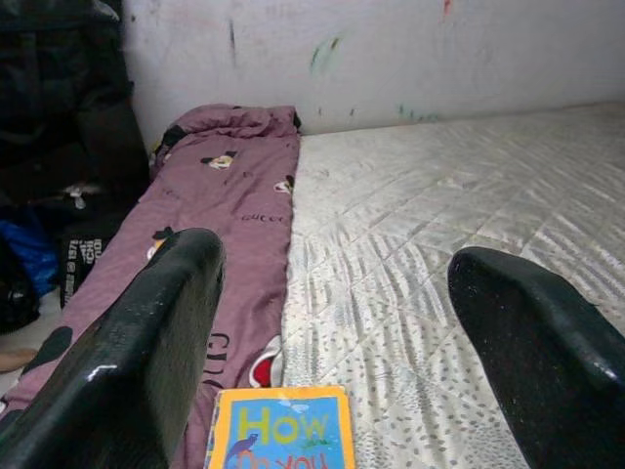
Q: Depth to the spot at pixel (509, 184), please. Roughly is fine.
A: The spot at pixel (509, 184) sits about 0.98 meters away.
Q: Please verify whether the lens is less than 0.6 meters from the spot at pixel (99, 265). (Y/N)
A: N
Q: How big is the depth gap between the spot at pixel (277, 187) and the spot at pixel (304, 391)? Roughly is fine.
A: Close to 0.52 meters.
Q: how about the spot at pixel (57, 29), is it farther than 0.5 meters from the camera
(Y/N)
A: Y
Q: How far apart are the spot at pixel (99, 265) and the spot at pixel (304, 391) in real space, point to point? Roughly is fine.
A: approx 0.56 meters
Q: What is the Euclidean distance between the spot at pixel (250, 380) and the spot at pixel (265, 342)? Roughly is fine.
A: Approximately 0.06 meters.
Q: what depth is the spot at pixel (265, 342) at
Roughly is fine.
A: Roughly 0.57 meters.
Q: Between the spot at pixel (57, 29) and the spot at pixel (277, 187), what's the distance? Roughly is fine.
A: I'd say 0.64 meters.
